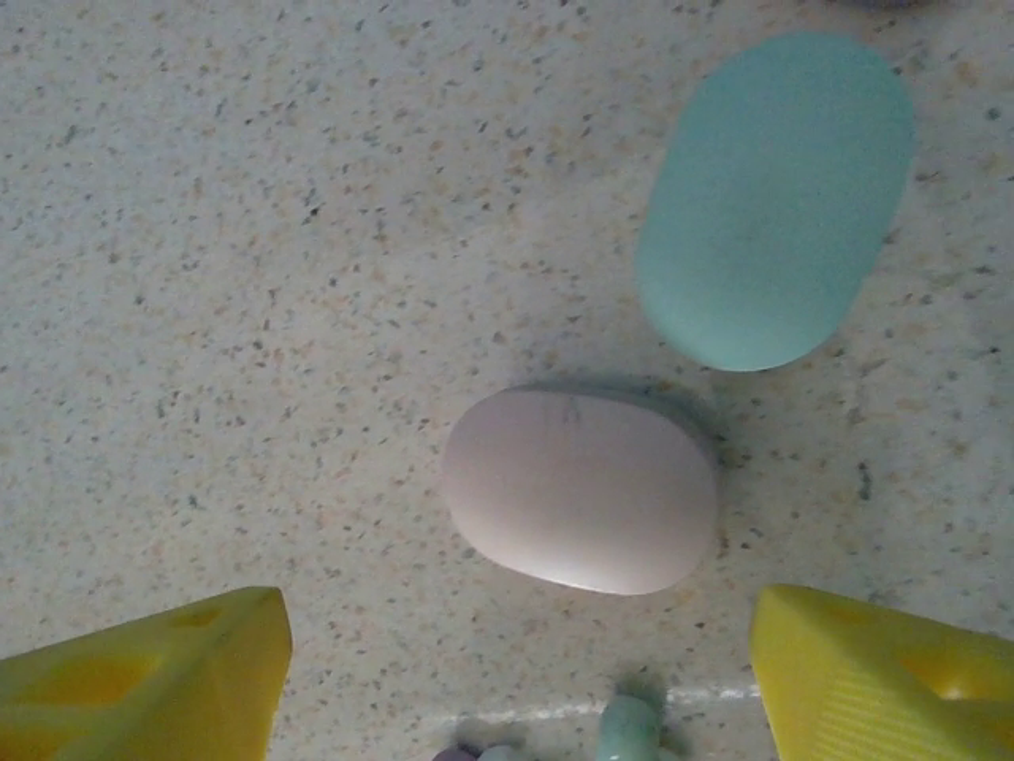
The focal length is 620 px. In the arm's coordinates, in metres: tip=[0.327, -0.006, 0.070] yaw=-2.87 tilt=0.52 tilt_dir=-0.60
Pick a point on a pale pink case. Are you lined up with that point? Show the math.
Pale pink case: at (579, 489)
Going straight down, the gripper lands at: (583, 541)
Gap right in the picture ≈ -0.001 m
Gap up in the picture ≈ 0.011 m
Picture right, in the arm's axes = (cos(yaw), sin(yaw)) = (cos(-2.87), sin(-2.87)) = (-0.963, -0.268)
Picture up, in the arm's axes = (-sin(yaw), cos(yaw)) = (0.268, -0.963)
Move = gap right × picture right + gap up × picture up = -0.001 × (-0.963, -0.268) + 0.011 × (0.268, -0.963) = (0.004, -0.010) m
Target = tip + move = (0.327, -0.006) + (0.004, -0.010) = (0.331, -0.016) m
Length of the move = √(0.004² + (-0.010)²) = 0.011 m
Lined up (within 0.02 m)? 0.011 < 0.02, so yes
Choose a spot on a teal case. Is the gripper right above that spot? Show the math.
Teal case: at (775, 202)
Going straight down, the gripper lands at: (583, 541)
Gap right in the picture ≈ 0.036 m
Gap up in the picture ≈ 0.065 m
Picture right, in the arm's axes = (cos(yaw), sin(yaw)) = (cos(-2.87), sin(-2.87)) = (-0.963, -0.268)
Picture up, in the arm's axes = (-sin(yaw), cos(yaw)) = (0.268, -0.963)
Move = gap right × picture right + gap up × picture up = 0.036 × (-0.963, -0.268) + 0.065 × (0.268, -0.963) = (-0.017, -0.072) m
Target = tip + move = (0.327, -0.006) + (-0.017, -0.072) = (0.310, -0.078) m
Length of the move = √((-0.017)² + (-0.072)²) = 0.074 m
Lined up (within 0.02 m)? 0.074 ≥ 0.02, so no
